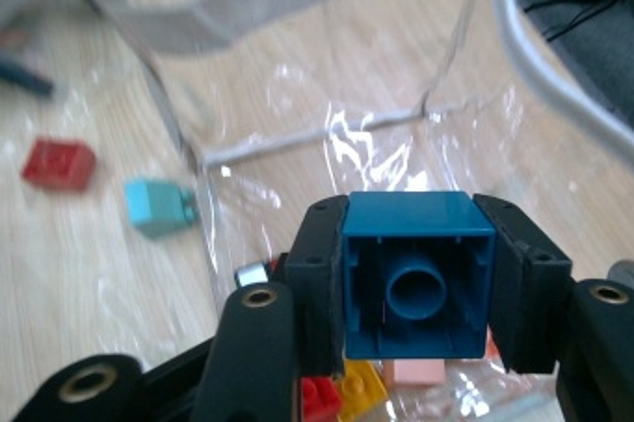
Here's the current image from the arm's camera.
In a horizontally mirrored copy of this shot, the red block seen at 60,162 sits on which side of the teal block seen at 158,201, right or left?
right
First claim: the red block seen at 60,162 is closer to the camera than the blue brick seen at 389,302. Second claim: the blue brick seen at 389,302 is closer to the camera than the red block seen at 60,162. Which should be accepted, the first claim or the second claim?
the second claim
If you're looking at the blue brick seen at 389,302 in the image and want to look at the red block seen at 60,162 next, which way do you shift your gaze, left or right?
left
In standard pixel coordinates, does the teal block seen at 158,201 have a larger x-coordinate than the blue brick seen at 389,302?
no
